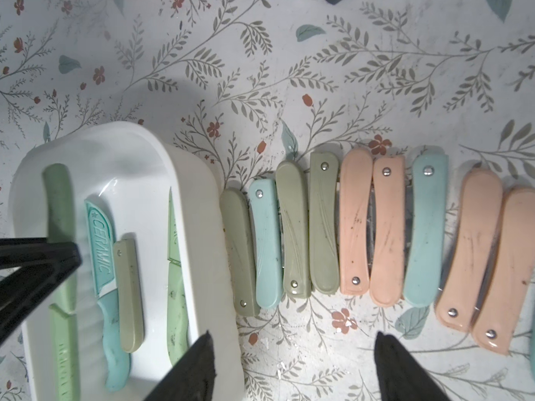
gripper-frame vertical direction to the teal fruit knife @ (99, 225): Down.
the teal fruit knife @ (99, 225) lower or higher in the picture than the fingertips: Higher.
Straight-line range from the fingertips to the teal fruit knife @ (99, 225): 24.9cm.
